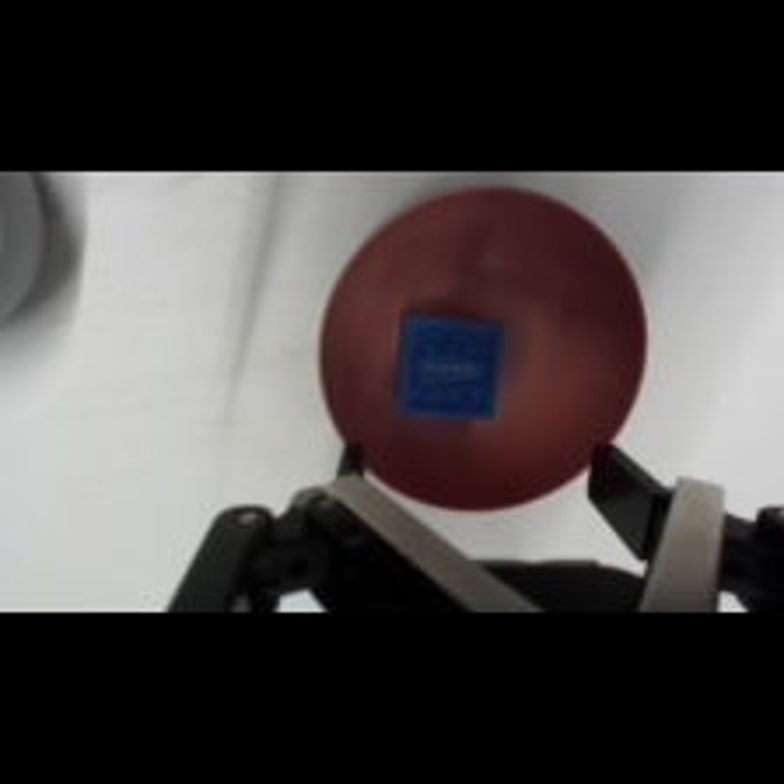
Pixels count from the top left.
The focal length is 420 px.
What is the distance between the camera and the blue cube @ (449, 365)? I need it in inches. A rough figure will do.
10 inches.

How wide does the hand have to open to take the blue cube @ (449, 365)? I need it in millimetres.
57 millimetres.

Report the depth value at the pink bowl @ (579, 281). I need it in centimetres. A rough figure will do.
24 centimetres.

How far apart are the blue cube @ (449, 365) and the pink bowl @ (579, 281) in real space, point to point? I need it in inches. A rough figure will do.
3 inches.

